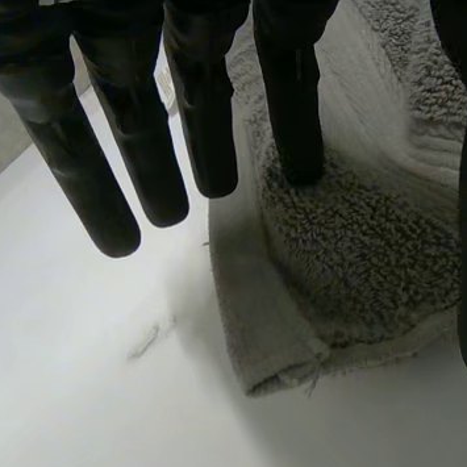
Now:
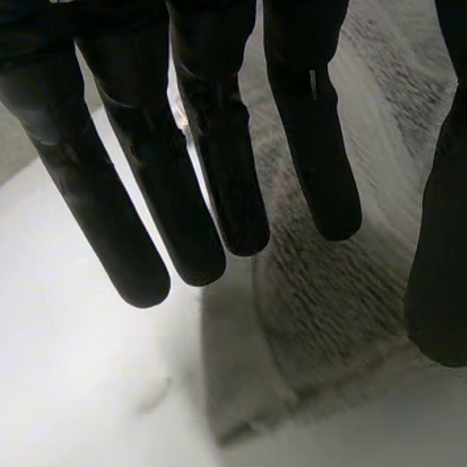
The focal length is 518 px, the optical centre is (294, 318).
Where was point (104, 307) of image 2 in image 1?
[104, 263]
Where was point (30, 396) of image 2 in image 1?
[37, 350]
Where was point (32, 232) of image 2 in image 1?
[44, 197]
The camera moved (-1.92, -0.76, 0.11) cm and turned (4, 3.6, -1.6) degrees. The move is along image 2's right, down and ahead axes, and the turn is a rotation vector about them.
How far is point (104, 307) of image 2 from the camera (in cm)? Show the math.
Match in image 1: (104, 263)
Lens distortion: small
Without the rotation = (104, 263) rotated by (-4, -3.6, 1.6) degrees = (68, 293)
Shift in x = 68 - 104 = -36 px
Pixels from centre = 68 - 294 = -226 px
Depth = (focal length * move right - pixels from centre * move ahead) / shift = (518 * (-1.92) - (-226) * 0.11) / (-36) = (-994.56 - (-24.86)) / (-36) = -969.7 / (-36) = 26.9 cm
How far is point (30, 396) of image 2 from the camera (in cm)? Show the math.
Match in image 1: (37, 350)
Lens distortion: small
Without the rotation = (37, 350) rotated by (-4, -3.6, 1.6) degrees = (-8, 380)
Shift in x = -8 - 30 = -38 px
Pixels from centre = -8 - 294 = -302 px
Depth = (focal length * move right - pixels from centre * move ahead) / shift = (518 * (-1.92) - (-302) * 0.11) / (-38) = (-994.56 - (-33.22)) / (-38) = -961.34 / (-38) = 25.3 cm
